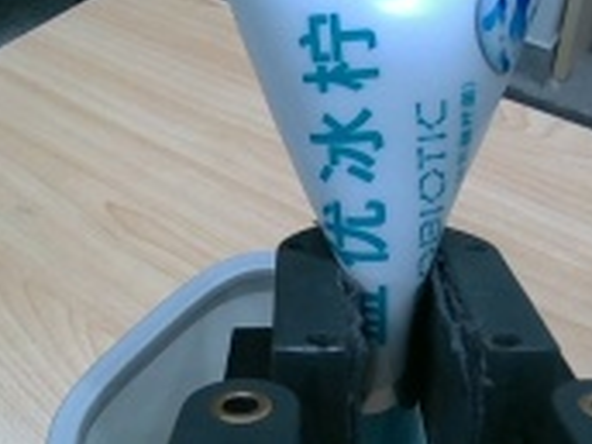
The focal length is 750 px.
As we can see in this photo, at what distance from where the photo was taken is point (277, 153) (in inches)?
15.02

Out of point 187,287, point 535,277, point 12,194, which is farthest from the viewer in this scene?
point 12,194

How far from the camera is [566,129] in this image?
0.387m

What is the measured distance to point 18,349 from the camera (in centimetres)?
29.8

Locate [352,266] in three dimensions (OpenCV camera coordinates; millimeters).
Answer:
(7, 5, 90)

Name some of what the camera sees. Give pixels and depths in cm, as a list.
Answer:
- white cup (156, 363): 16.8 cm
- toothpaste tube (387, 36): 7.6 cm

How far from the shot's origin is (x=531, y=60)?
1449mm

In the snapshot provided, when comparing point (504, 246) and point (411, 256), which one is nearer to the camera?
point (411, 256)

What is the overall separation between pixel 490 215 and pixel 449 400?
0.272 metres

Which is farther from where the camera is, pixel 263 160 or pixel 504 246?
pixel 263 160

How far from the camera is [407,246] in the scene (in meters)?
0.088

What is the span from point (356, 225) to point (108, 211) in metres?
0.283

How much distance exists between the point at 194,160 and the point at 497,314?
0.310 meters

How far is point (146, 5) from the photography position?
0.494 m

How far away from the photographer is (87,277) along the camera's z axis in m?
0.324

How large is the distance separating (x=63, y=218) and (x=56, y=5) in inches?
56.14

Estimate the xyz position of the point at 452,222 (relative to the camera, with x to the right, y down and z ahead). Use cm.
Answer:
(7.2, 0.0, 34.1)

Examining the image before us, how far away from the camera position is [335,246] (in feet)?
0.296
